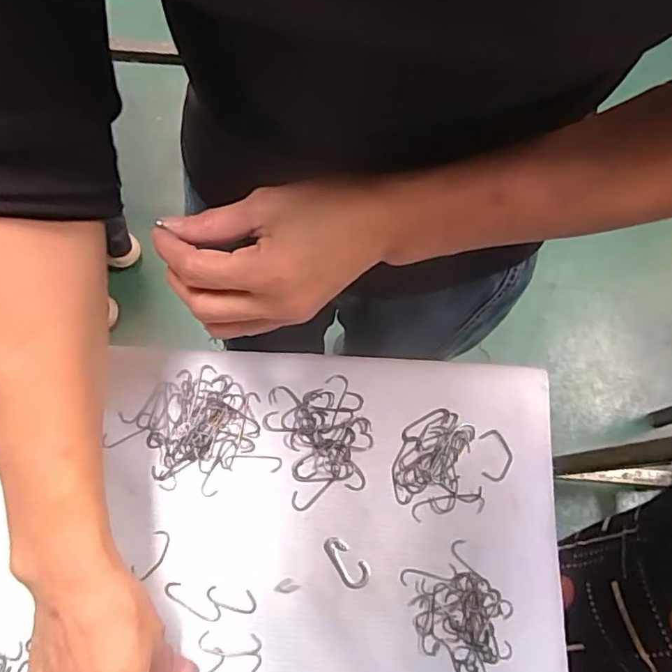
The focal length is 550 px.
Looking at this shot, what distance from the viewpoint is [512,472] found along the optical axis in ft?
1.31

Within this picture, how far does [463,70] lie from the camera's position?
296 mm

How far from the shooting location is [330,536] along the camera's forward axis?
14.80 inches

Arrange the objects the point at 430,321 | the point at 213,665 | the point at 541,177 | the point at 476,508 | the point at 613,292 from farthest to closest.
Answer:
the point at 613,292 → the point at 430,321 → the point at 476,508 → the point at 213,665 → the point at 541,177

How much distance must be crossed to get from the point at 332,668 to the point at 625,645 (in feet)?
0.89

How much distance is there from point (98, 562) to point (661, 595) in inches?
17.63

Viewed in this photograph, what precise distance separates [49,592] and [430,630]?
0.778ft

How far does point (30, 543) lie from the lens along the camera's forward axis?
26.9cm

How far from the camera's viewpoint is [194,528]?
0.37 m

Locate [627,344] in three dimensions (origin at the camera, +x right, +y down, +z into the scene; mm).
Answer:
(681, 25, 1325)

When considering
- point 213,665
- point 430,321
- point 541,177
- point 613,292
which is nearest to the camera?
point 541,177

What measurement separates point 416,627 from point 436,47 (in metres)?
0.35

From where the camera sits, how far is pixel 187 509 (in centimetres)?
37.8

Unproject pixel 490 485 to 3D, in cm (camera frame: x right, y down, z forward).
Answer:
(11.0, 10.9, 39.6)

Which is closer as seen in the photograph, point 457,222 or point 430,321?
point 457,222

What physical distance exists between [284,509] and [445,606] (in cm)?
12.7

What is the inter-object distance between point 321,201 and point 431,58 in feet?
0.34

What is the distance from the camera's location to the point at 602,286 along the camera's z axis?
1.37 m

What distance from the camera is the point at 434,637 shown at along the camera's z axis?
0.36 metres

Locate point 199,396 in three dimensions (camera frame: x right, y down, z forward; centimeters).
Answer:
(-10.2, 4.5, 40.2)

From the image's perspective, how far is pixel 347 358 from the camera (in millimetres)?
420

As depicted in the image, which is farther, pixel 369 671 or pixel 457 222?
pixel 369 671

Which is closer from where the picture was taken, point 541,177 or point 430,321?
point 541,177
